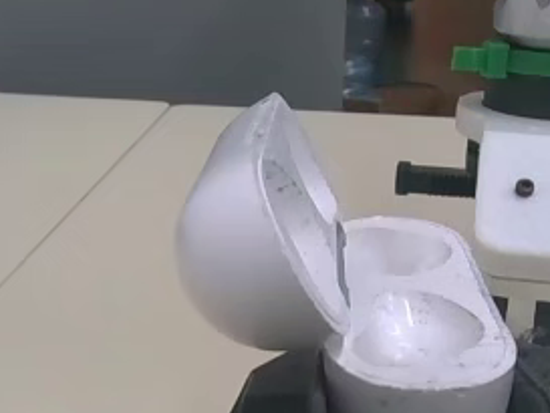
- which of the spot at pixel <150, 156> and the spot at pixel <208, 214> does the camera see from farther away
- The spot at pixel <150, 156>
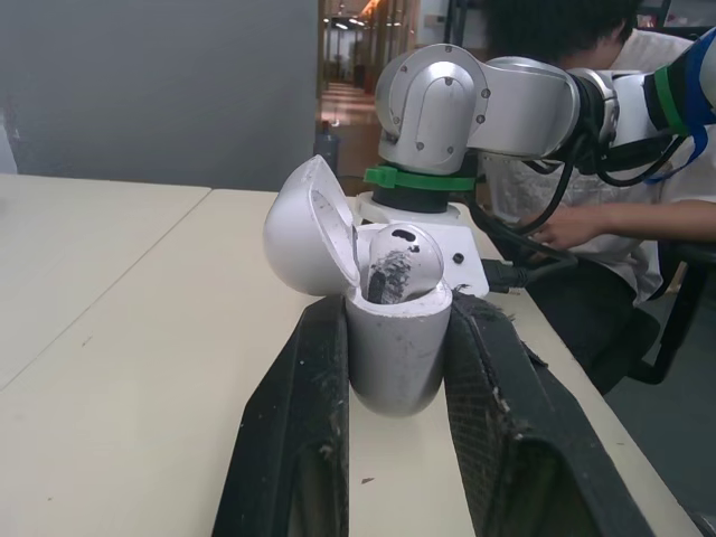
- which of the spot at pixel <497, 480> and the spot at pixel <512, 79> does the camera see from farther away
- The spot at pixel <512, 79>
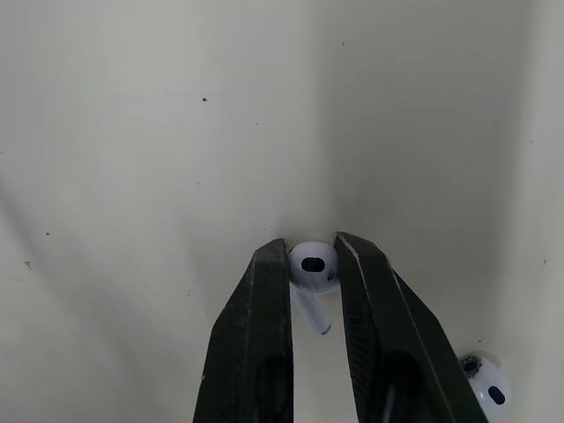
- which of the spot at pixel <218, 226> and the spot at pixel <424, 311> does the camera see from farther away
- The spot at pixel <218, 226>
